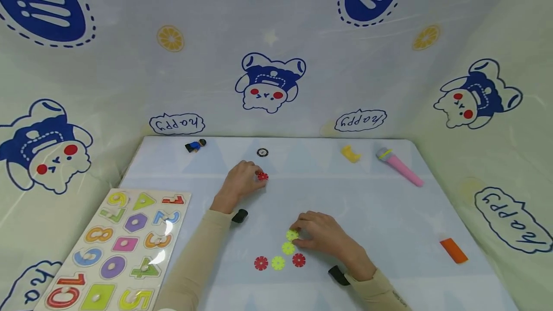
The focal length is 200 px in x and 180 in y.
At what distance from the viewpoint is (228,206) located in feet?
1.568

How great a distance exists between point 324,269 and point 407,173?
448 mm

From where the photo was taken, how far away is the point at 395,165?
68.9cm

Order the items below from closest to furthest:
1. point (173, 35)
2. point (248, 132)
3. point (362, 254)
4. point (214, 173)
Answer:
point (362, 254) < point (173, 35) < point (214, 173) < point (248, 132)

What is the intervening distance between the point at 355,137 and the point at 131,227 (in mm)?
767

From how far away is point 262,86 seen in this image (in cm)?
59.9

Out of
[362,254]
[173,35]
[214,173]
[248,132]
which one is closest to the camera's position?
[362,254]

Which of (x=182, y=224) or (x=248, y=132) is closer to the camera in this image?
(x=182, y=224)

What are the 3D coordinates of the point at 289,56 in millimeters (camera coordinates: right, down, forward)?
(29, -287, 529)

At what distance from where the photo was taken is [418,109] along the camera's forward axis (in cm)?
68.9

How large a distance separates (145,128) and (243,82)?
0.379 meters

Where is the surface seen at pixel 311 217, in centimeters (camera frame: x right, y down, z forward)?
(8.1, 16.7, 49.0)

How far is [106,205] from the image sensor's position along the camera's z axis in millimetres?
532

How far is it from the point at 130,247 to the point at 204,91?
1.584 ft

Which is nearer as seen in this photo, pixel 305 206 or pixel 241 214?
pixel 241 214

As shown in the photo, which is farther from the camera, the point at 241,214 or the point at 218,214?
the point at 241,214

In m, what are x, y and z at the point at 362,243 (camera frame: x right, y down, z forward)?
(0.219, 0.255, 0.526)

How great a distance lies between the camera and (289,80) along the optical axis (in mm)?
585

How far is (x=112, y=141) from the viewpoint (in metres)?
0.592

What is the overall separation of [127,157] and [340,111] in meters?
0.710

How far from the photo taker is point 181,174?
2.009 feet

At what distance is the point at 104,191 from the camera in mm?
580

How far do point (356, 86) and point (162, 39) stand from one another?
53.1 cm
